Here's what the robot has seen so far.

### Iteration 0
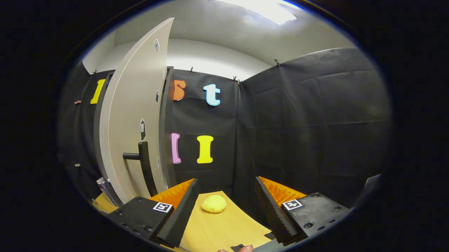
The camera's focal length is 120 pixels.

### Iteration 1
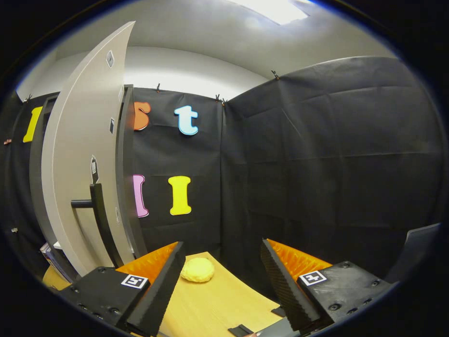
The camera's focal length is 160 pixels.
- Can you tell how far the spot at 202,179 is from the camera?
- 100.6 cm.
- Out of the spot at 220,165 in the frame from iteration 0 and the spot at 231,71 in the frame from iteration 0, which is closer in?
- The spot at 220,165 in the frame from iteration 0.
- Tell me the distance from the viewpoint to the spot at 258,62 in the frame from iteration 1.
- 159.5 cm.
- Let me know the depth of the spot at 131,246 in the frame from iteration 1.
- 33.6 cm.
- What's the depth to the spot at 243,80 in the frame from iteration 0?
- 106.4 cm.
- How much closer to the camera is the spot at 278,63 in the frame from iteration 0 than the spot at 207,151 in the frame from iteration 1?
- 33.9 cm.
